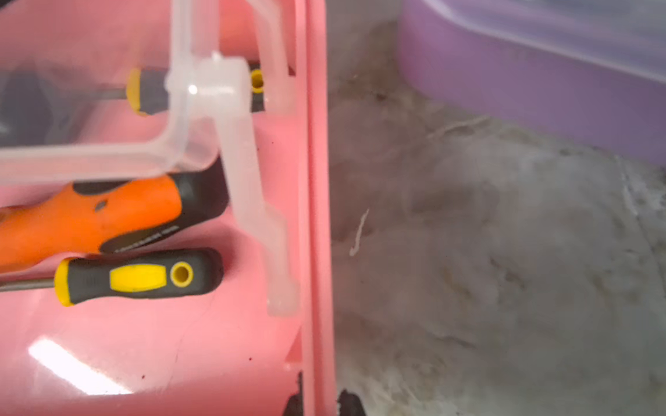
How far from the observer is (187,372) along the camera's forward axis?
0.15 m

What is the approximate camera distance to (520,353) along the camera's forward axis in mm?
151

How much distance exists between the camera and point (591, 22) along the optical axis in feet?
0.27

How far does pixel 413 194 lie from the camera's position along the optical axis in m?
0.15

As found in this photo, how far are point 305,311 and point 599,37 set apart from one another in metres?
0.08

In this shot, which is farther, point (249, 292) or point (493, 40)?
point (249, 292)

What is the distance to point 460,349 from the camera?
15.2cm

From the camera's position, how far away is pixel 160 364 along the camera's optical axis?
0.486 feet

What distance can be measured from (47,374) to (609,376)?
0.21 metres

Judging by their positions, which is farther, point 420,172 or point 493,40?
point 420,172

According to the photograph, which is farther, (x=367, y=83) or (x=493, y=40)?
(x=367, y=83)

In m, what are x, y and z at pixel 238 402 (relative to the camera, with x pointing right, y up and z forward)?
(-0.035, -0.066, 0.145)

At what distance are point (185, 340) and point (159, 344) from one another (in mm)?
11

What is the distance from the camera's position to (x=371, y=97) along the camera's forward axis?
15.7 cm

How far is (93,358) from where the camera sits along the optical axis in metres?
0.15

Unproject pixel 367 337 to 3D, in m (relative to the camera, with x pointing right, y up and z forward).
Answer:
(0.013, -0.047, 0.153)

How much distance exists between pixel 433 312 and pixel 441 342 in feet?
0.04

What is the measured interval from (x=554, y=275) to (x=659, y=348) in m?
0.04

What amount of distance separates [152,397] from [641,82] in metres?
0.18

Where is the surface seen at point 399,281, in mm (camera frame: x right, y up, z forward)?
(26, -26, 154)

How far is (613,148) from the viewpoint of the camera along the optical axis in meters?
0.15
